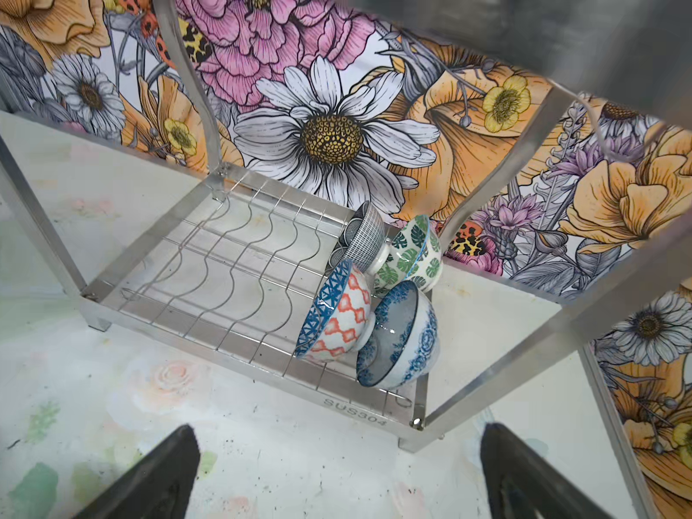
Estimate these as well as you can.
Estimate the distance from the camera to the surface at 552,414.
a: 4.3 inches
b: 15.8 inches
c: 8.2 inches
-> b: 15.8 inches
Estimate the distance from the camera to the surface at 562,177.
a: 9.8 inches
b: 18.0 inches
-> b: 18.0 inches
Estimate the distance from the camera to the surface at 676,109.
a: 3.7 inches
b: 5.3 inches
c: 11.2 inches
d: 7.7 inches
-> a: 3.7 inches
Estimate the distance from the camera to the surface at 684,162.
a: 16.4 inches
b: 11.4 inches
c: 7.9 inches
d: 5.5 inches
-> a: 16.4 inches
